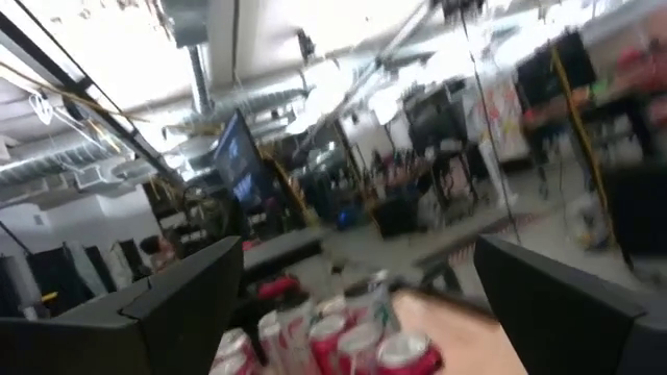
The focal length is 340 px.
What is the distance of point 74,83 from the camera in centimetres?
203.7

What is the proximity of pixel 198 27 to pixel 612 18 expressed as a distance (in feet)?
12.950

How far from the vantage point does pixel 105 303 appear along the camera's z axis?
0.209 ft

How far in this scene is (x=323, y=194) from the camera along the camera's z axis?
5.363m

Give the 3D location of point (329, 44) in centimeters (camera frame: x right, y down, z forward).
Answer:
(-1.2, -189.5, 437.1)

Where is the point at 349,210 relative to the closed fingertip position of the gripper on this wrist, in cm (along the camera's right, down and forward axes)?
(28.6, 30.2, 524.2)

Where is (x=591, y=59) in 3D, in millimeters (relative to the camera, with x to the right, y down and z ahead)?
(1769, -887, 2274)

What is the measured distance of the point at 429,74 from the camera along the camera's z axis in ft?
15.868

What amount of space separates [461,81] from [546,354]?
527.2 centimetres

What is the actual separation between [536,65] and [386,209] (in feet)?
9.220

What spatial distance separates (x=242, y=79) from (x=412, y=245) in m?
3.098

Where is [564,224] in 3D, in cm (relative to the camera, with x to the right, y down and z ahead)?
(215.9, 31.3, 310.3)

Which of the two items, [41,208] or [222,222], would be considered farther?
[41,208]

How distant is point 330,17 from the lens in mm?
3794

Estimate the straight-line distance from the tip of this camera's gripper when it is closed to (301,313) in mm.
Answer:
393

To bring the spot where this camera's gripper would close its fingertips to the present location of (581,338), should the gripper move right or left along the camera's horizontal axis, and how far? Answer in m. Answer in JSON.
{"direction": "right", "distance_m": 0.040}

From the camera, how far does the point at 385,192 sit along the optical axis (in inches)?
205.33

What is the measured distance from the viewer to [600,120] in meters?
2.469

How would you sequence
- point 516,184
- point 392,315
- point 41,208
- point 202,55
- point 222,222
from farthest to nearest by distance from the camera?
point 516,184, point 41,208, point 202,55, point 222,222, point 392,315

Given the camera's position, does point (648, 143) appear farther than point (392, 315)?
Yes

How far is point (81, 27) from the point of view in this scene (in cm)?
260.5

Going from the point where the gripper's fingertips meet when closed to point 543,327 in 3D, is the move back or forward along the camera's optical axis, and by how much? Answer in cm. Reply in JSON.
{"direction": "back", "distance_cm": 3.1}

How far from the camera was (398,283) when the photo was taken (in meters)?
0.810

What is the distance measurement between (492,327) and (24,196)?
17.731 ft

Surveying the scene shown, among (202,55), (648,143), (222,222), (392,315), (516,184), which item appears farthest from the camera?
(516,184)

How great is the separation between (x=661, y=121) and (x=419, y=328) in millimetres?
3076
